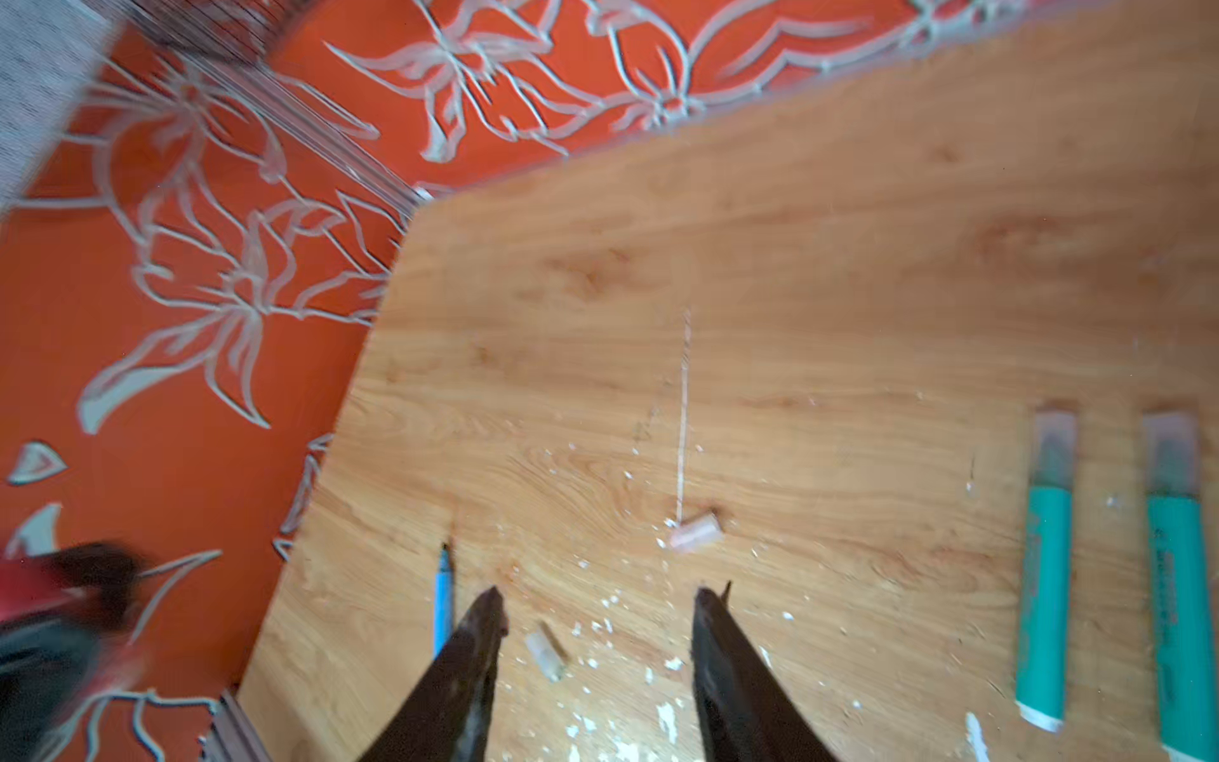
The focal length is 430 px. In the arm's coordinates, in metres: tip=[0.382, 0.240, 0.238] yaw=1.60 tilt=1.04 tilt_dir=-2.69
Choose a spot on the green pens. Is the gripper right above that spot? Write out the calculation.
Green pens: pixel (1045, 594)
Going straight down, the gripper lands at: (797, 593)
Error right in the picture: about 0.109 m
Error up in the picture: about 0.000 m
Picture right, in the arm's axes = (cos(yaw), sin(yaw)) = (cos(1.60), sin(1.60)) = (-0.029, 1.000)
Picture up, in the arm's axes = (-sin(yaw), cos(yaw)) = (-1.000, -0.029)
Move = error right * picture right + error up * picture up = 0.109 * (-0.029, 1.000) + 0.000 * (-1.000, -0.029) = (-0.003, 0.109) m
New position = tip + move = (0.382, 0.240) + (-0.003, 0.109) = (0.379, 0.349) m
Distance to move = sqrt((-0.003)^2 + 0.109^2) = 0.109 m
Lined up (within 0.02 m)? 0.109 >= 0.02, so no
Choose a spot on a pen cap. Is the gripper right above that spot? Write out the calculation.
Pen cap: pixel (696, 531)
Going straight down, the gripper lands at: (797, 593)
Error right in the picture: about -0.057 m
Error up in the picture: about 0.036 m
Picture right, in the arm's axes = (cos(yaw), sin(yaw)) = (cos(1.60), sin(1.60)) = (-0.029, 1.000)
Picture up, in the arm's axes = (-sin(yaw), cos(yaw)) = (-1.000, -0.029)
Move = error right * picture right + error up * picture up = -0.057 * (-0.029, 1.000) + 0.036 * (-1.000, -0.029) = (-0.034, -0.058) m
New position = tip + move = (0.382, 0.240) + (-0.034, -0.058) = (0.348, 0.182) m
Distance to move = sqrt((-0.034)^2 + (-0.058)^2) = 0.067 m
Lined up (within 0.02 m)? 0.067 >= 0.02, so no
